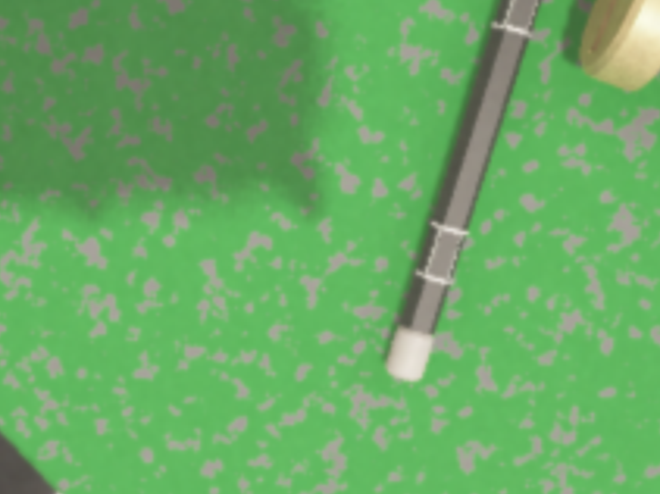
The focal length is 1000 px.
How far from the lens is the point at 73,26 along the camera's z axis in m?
0.230

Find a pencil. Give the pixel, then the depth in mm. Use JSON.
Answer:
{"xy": [480, 136], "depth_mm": 231}

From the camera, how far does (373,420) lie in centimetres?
24.9

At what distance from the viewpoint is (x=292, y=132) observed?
0.237 metres

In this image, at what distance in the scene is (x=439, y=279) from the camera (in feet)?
0.773

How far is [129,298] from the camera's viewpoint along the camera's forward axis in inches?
9.47

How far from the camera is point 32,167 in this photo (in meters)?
0.234
